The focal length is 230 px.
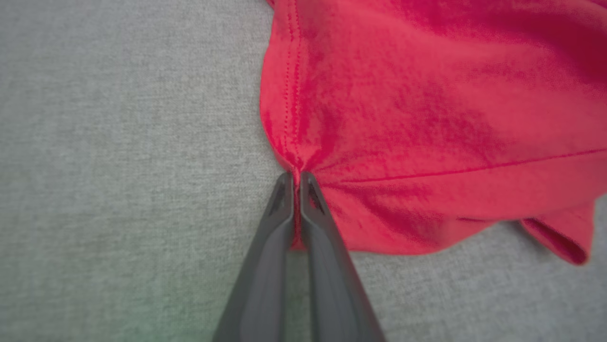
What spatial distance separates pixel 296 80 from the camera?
0.370ft

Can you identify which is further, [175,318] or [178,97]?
[178,97]

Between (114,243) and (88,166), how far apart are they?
3.5cm

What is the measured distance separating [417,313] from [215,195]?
87 mm

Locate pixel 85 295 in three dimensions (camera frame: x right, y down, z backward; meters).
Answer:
(-0.075, 0.044, -0.076)

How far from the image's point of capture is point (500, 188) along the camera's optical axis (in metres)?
0.097

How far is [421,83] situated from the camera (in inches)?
4.20

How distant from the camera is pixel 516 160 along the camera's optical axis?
0.331 feet

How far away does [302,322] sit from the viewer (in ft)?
0.257

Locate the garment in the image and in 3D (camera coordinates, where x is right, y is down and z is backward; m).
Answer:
[427, 119], at (0.057, -0.022, -0.105)

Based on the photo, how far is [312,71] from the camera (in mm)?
114

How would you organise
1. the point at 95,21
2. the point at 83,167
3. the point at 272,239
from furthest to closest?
the point at 95,21, the point at 83,167, the point at 272,239

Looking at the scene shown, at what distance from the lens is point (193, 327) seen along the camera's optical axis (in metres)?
0.076

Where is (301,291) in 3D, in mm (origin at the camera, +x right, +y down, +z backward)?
(0, 44, -82)

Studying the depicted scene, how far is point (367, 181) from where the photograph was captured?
9.6cm

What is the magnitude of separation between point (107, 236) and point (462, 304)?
0.134m

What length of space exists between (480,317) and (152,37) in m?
0.197

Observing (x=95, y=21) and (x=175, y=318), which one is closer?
(x=175, y=318)
